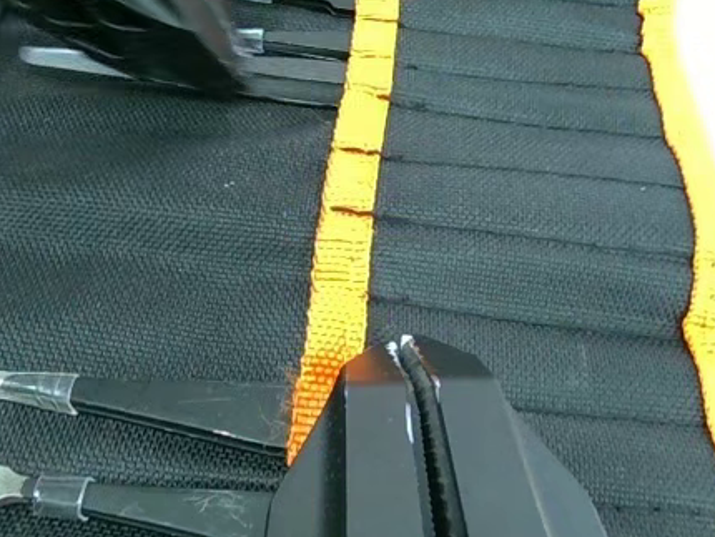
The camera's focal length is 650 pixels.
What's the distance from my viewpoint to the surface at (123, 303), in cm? 11.3 cm
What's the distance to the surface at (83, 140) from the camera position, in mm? 134 mm
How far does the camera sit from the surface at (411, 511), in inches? 2.3 in
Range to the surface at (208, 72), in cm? 13.6 cm
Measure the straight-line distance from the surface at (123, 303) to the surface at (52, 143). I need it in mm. 44 mm
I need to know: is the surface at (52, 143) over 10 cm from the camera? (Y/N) Y
